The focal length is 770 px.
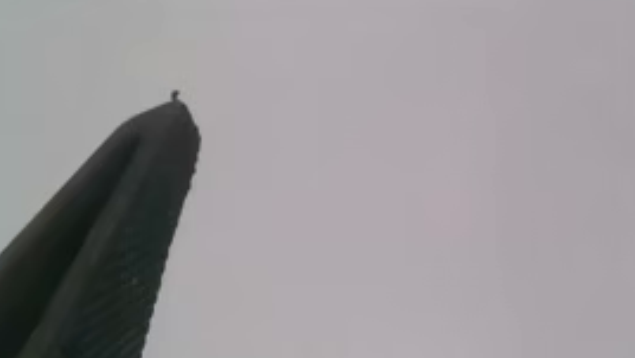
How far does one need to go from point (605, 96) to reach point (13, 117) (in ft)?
0.94

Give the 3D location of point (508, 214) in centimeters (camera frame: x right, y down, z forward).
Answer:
(8.1, 1.5, 31.9)

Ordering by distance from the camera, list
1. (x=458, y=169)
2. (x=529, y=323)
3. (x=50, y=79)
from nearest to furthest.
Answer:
1. (x=529, y=323)
2. (x=458, y=169)
3. (x=50, y=79)

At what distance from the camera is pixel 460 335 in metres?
0.28

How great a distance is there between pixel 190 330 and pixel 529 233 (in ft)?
0.46

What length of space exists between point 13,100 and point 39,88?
13mm

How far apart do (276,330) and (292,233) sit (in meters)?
0.05

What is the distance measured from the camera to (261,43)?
0.42 meters

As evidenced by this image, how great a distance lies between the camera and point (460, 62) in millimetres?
392

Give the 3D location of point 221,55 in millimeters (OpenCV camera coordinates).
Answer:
(-48, -64, 411)

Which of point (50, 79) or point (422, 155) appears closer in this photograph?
point (422, 155)

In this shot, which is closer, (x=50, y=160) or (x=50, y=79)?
(x=50, y=160)

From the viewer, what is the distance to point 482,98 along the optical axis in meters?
0.37

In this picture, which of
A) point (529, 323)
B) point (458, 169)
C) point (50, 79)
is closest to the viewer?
point (529, 323)

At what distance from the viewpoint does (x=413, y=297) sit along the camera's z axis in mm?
295

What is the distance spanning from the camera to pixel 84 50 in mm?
423

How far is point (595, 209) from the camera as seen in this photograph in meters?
0.32

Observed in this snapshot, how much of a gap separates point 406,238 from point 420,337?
48 millimetres

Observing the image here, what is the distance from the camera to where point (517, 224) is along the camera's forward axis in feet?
1.03

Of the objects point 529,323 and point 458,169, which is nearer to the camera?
point 529,323

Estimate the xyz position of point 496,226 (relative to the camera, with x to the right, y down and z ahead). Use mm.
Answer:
(75, 20, 315)

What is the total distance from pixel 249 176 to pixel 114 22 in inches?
5.87

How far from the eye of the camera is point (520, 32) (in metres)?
0.41
